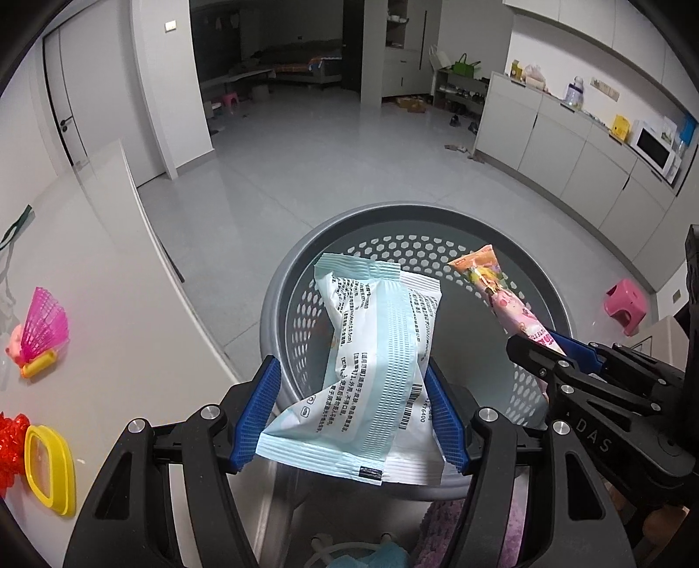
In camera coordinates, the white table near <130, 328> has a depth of 145mm.
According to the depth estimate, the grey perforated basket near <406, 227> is 277mm from the camera.
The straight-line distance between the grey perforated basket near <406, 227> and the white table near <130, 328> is 273mm.
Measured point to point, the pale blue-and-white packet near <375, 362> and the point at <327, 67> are 4575mm apart.
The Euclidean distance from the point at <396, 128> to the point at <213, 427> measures 2772mm.
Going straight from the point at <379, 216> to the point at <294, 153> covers 1911mm.
